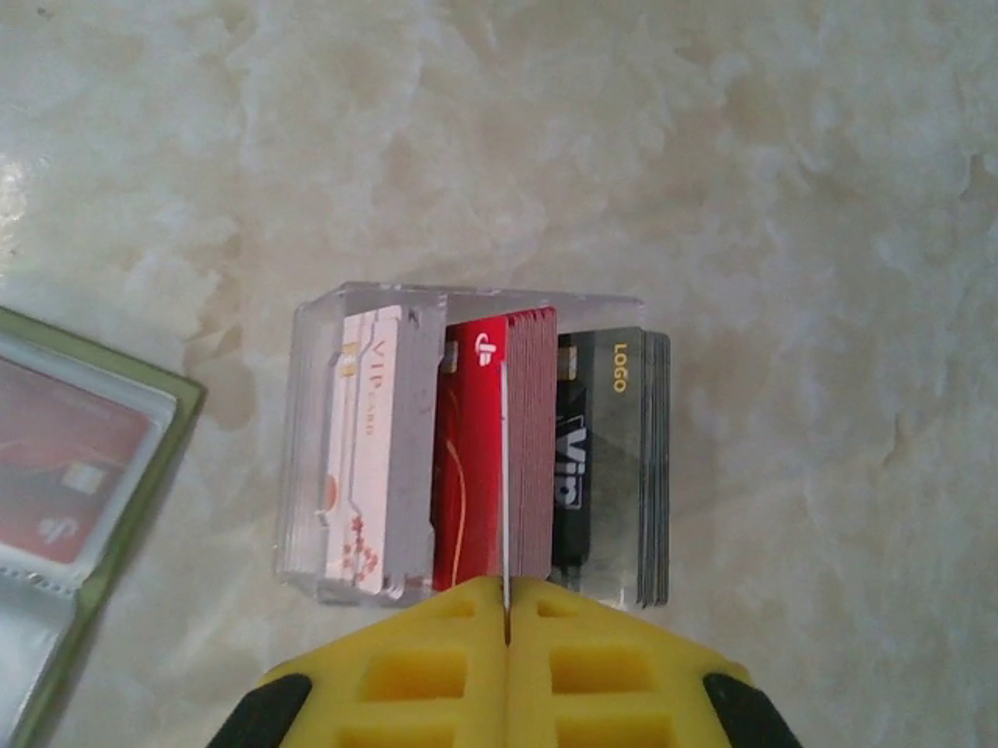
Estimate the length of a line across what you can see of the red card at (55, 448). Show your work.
Real size ≈ 5.5 cm
Edge pixels: (19, 548), (77, 388)
Size in the image = √((77 − 19)² + (548 − 388)²) = 170 px
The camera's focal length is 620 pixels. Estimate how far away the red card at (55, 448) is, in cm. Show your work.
Distance from the camera = focal length × real size / size in the image = 620 × 5.5 / 170 = 20.1 cm
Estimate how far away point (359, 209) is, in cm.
25.0
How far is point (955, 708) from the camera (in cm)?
28.8
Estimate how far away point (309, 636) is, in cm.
22.7
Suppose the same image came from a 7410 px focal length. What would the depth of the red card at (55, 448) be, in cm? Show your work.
Distance from the camera = focal length × real size / size in the image = 7410 × 5.5 / 170 = 239.7 cm
